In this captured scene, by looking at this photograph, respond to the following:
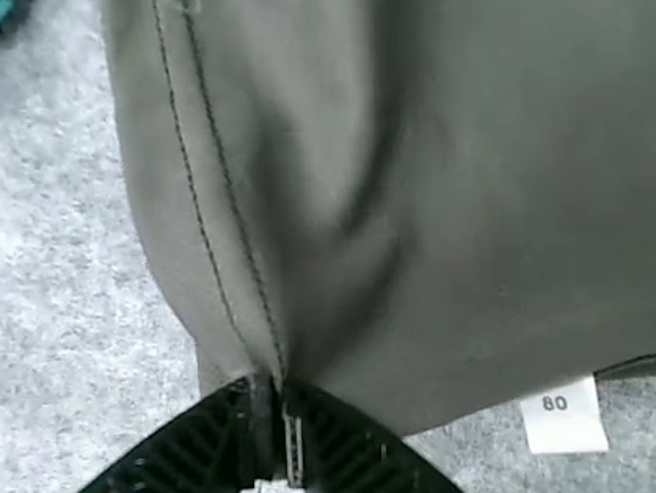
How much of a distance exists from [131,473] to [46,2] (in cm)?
14.2

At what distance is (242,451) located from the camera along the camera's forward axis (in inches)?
4.59

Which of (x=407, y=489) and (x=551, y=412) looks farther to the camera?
(x=551, y=412)

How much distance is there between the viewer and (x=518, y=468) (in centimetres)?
19.1

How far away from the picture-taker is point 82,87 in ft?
0.64

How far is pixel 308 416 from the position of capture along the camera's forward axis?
117mm

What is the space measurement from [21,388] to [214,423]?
126 mm

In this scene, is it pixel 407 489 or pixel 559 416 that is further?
pixel 559 416

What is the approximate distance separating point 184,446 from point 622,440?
12.7cm

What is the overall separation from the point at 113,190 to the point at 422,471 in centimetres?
13.2

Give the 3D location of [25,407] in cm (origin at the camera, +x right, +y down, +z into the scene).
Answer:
(-9.3, 4.9, 21.5)

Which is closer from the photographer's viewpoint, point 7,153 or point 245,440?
point 245,440

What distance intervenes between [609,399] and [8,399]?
6.83 inches

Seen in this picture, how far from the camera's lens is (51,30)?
0.631ft

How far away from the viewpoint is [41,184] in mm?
201

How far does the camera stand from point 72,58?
0.632 feet

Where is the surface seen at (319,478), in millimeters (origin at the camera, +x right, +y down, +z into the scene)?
(-1, 33, 100)

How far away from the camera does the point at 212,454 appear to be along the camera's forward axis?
10.6 cm

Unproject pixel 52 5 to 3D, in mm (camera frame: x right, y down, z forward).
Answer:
(-73, -64, 191)

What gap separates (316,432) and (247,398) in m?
0.02

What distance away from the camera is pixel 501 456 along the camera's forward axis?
7.50 inches
